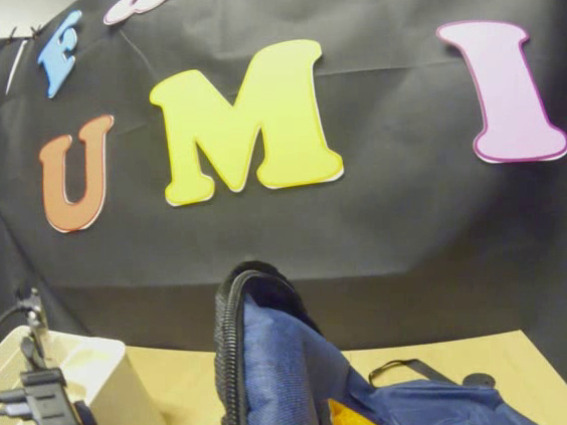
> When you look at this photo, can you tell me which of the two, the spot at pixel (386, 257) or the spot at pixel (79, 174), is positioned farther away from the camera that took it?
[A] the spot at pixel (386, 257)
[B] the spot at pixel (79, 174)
[B] the spot at pixel (79, 174)
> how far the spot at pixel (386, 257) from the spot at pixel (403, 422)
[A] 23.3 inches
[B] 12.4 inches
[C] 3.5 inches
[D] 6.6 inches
[B] 12.4 inches
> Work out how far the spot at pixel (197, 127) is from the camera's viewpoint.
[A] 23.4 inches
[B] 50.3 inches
[A] 23.4 inches
